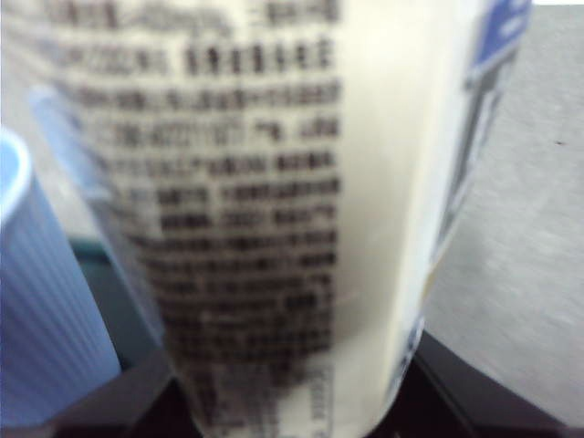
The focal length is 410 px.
Q: Between the spot at pixel x=458, y=338 and the spot at pixel x=109, y=219, which is at greater depth?
A: the spot at pixel x=458, y=338
Q: Estimate depth: the spot at pixel x=338, y=276.
A: about 0.060 m
Q: i need the depth for the spot at pixel x=298, y=316
A: about 0.061 m
